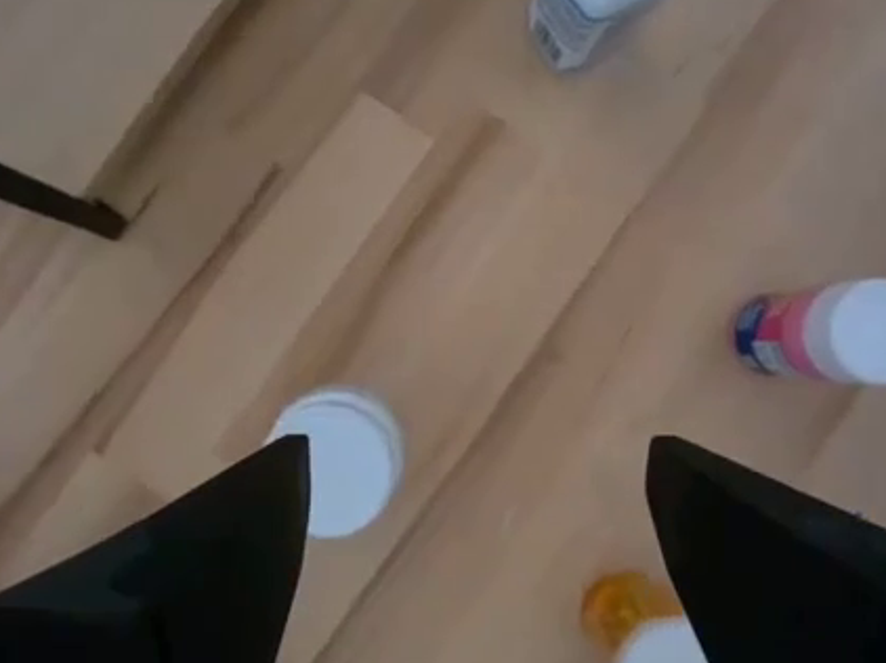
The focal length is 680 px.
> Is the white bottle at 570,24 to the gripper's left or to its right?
In the photo, the white bottle at 570,24 is found to the right of the gripper.
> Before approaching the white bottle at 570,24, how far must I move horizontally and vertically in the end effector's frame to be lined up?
The sideways and vertical offset from the gripper's axis to the white bottle at 570,24 is 4.8 centimeters right and 8.7 centimeters up.
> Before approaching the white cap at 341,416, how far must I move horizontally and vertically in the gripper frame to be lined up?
The sideways and vertical offset from the gripper's axis to the white cap at 341,416 is 3.8 centimeters left and 3.9 centimeters down.
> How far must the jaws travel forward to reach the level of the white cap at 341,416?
The white cap at 341,416 lies ahead of the gripper tips, along the gripper axis, by 10.3 centimeters.
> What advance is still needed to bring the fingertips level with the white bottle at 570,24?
The approach depth from the fingertips to the white bottle at 570,24 is about 21.0 centimeters.
